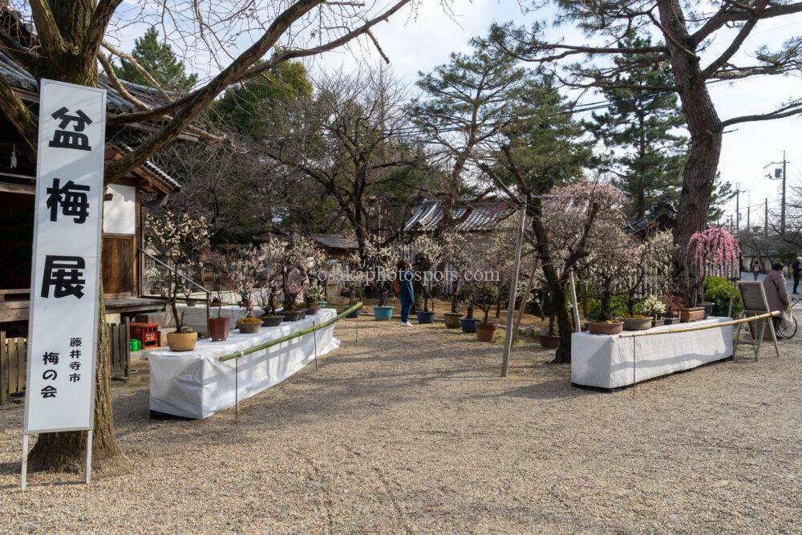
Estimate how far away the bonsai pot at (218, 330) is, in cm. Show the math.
Opposite edges: (218, 316), (218, 341)
True size: about 27.6 cm
Apparent size = 341 - 316 = 25 px
Focal length: about 560 px
Depth = focal length * true size / apparent size = 560 * 27.6 / 25 = 618.2 cm
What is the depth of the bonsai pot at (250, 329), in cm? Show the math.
Opposite edges: (237, 328), (260, 328)
True size: about 28.4 cm
Apparent size = 260 - 237 = 23 px
Depth = focal length * true size / apparent size = 560 * 28.4 / 23 = 691.5 cm
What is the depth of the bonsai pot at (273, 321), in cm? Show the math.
Opposite edges: (260, 318), (283, 317)
True size: about 31.0 cm
Apparent size = sqrt((283 - 260)^2 + (318 - 317)^2) = 23 px
Depth = focal length * true size / apparent size = 560 * 31.0 / 23 = 754.8 cm
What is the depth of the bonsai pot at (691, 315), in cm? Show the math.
Opposite edges: (678, 315), (704, 313)
True size: about 41.5 cm
Apparent size = sqrt((704 - 678)^2 + (315 - 313)^2) = 26 px
Depth = focal length * true size / apparent size = 560 * 41.5 / 26 = 893.8 cm
